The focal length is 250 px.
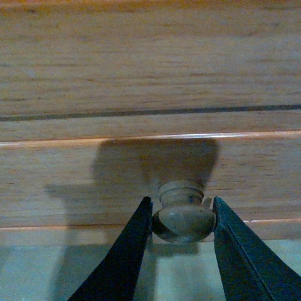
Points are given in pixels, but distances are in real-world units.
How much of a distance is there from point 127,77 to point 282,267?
2.46 inches

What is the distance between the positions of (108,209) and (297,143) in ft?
0.272

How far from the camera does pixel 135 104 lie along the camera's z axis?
0.219 feet

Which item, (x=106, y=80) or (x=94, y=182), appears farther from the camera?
(x=94, y=182)

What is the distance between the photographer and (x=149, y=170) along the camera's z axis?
0.091m

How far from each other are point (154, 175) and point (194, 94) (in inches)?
1.52

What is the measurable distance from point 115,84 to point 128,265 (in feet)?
0.153

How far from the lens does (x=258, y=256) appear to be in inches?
2.64

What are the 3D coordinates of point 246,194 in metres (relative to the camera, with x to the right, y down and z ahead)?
(0.042, 0.019, 0.108)

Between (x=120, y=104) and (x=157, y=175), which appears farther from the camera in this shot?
(x=157, y=175)

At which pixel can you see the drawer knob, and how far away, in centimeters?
[183, 219], 8.6 centimeters

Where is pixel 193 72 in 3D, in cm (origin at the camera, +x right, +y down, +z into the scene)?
(1.0, -1.9, 6.0)

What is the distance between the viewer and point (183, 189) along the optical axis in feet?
0.307

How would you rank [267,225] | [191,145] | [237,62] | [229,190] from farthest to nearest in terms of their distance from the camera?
[267,225], [229,190], [191,145], [237,62]

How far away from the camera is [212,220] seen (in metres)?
0.088

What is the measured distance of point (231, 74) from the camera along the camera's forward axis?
61mm

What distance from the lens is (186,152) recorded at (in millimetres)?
83

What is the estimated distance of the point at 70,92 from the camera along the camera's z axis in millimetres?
64
